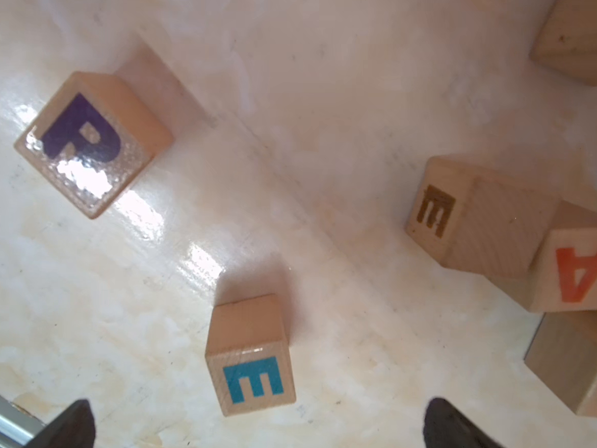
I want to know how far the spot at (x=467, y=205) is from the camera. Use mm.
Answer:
Its depth is about 115 mm.
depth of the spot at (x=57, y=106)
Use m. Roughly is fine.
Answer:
Around 0.09 m.
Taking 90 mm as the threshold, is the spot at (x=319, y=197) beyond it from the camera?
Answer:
yes
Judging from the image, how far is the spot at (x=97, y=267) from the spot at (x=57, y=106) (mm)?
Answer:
Close to 68 mm.
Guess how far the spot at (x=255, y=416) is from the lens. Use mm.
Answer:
The camera is 169 mm from the spot at (x=255, y=416).
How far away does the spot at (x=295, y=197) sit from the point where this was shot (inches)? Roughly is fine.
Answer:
I'd say 5 in.
